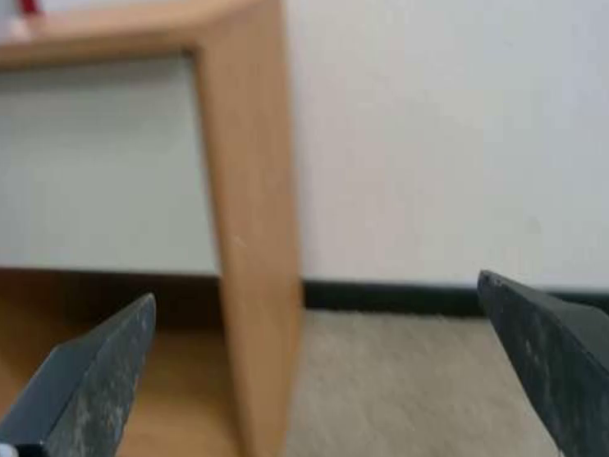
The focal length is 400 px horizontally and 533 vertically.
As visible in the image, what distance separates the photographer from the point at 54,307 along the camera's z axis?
0.629 meters

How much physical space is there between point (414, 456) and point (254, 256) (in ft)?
1.122

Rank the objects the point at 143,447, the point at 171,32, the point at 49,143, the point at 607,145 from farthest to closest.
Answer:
the point at 607,145 > the point at 143,447 > the point at 49,143 > the point at 171,32

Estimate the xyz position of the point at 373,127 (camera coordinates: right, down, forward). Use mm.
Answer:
(110, -122, 661)

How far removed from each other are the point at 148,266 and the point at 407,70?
0.441m

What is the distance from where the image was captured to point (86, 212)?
376 millimetres

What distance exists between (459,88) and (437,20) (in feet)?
0.275

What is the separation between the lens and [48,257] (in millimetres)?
402

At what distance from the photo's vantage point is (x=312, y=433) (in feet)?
1.984

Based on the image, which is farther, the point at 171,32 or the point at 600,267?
the point at 600,267

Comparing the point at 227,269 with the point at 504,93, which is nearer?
the point at 227,269

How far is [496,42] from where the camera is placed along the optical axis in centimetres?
59.6

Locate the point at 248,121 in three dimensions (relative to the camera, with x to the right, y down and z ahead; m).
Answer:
(-0.056, -0.079, 0.401)

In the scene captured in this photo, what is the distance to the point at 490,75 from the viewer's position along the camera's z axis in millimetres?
613

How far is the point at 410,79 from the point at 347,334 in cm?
35.9

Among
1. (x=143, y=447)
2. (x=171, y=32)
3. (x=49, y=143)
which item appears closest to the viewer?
(x=171, y=32)

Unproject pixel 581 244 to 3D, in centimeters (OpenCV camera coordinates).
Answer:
(46.3, 2.1, 68.7)

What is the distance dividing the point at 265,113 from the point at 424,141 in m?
0.306

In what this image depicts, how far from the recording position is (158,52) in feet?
0.950

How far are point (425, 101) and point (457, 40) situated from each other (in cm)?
7.6

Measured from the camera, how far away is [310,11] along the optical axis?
0.611 metres

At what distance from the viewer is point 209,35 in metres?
0.303
